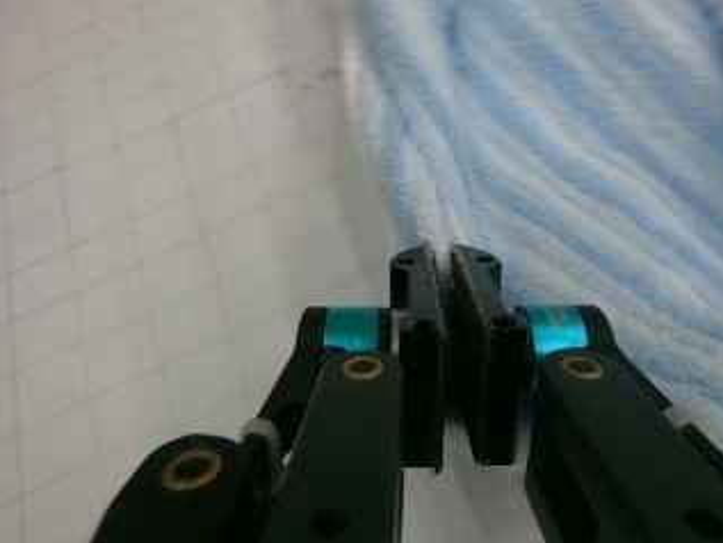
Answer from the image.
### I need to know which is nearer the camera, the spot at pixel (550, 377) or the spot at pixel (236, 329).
spot at pixel (550, 377)

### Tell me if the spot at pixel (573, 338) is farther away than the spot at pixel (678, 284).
No.

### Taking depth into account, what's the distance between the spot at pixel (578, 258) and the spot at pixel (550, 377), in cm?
8.9

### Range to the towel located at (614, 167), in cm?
15.4

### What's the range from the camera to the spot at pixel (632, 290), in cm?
13.7

